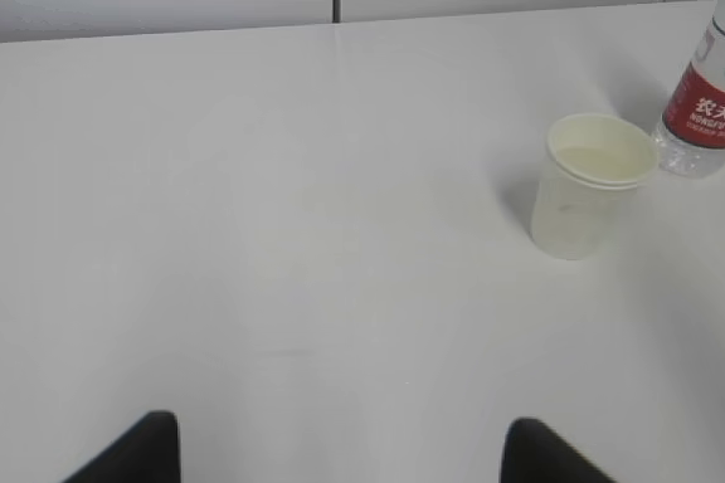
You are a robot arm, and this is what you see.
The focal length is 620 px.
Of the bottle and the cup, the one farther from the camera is the bottle.
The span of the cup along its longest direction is ten centimetres.
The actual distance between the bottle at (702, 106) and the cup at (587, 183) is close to fourteen centimetres.
